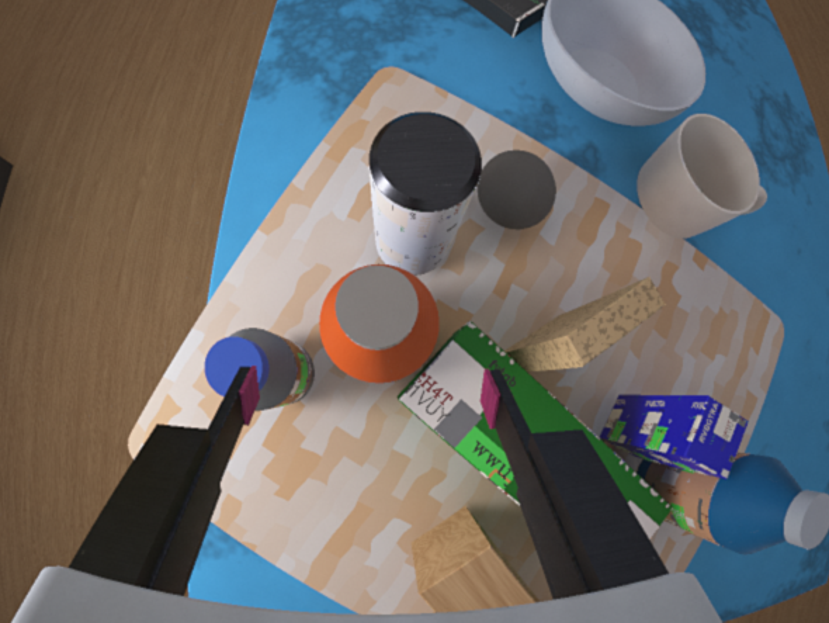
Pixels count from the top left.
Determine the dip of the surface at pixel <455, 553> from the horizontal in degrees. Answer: 90°.
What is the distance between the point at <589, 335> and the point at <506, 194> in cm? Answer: 12.8 centimetres.
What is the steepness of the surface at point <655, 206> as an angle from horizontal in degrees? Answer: 86°.
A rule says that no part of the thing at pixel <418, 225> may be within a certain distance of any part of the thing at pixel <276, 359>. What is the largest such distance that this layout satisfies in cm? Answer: 8.3 centimetres.
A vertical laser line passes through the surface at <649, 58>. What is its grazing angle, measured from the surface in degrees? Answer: 38°.
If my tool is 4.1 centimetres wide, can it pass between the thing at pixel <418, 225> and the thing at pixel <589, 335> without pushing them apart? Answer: Yes.
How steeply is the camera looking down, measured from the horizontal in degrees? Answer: 81°.
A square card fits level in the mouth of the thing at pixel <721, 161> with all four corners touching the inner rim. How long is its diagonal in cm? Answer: 7.9 centimetres.
